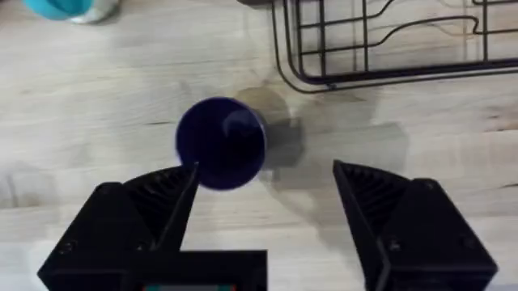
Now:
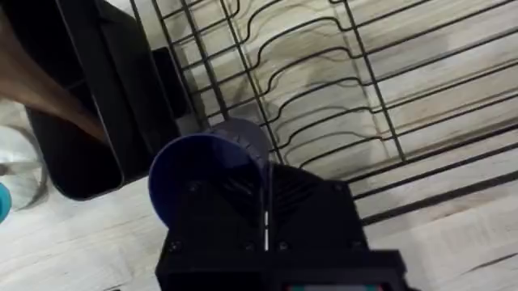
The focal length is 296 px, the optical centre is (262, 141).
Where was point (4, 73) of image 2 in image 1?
out of view
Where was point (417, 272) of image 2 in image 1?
[453, 176]
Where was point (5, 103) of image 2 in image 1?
out of view
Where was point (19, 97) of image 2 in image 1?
out of view
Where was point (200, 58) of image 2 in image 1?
out of view
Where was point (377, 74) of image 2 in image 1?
out of view
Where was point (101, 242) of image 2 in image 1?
[159, 76]
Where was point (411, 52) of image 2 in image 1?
out of view
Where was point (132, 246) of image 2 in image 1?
[188, 87]
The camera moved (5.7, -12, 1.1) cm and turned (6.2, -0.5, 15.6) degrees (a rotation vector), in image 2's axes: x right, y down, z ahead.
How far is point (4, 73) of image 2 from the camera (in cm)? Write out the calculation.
In image 1: out of view, so can't triangulate
Estimated depth ≈ 15.9 cm
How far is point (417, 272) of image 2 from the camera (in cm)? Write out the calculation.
In image 1: (453, 176)
Lens distortion: small
Without the rotation = (453, 176) rotated by (-6.2, 0.5, -15.6) degrees = (465, 155)
Shift in y = 155 - 272 = -117 px
Pixels from centre = 155 - 141 = 14 px
Depth = (focal length × move down - pixels from centre × move ahead) / shift = (296 × (-12) - 14 × 1.1) / (-117) = (-3552 - 15.4) / (-117) = -3567.4 / (-117) = 30.5 cm
